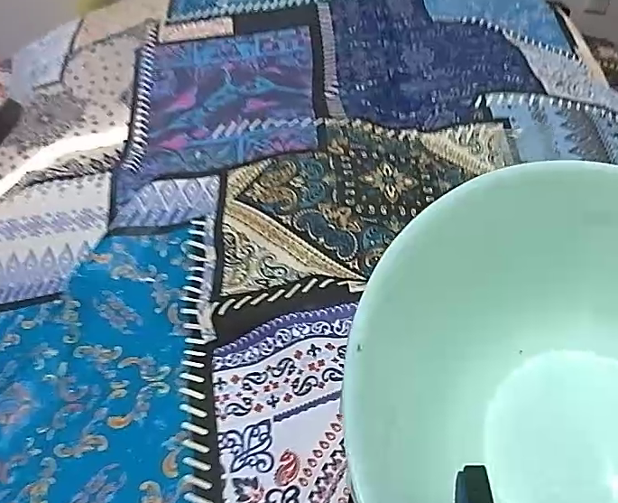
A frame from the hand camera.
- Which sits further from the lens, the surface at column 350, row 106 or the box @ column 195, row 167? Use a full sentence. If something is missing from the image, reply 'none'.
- none
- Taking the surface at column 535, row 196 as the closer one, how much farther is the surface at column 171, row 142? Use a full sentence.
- The surface at column 171, row 142 sits deeper in the scene than the surface at column 535, row 196, by 34.7 centimeters.
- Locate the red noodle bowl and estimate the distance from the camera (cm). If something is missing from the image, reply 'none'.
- none
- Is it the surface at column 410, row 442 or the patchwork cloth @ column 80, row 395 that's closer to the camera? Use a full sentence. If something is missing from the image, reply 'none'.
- Of the surface at column 410, row 442 and the patchwork cloth @ column 80, row 395, nearest the camera position is the surface at column 410, row 442.
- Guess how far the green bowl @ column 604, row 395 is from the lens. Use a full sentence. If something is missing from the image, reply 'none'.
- The distance from the camera to the green bowl @ column 604, row 395 is 14.8 centimeters.
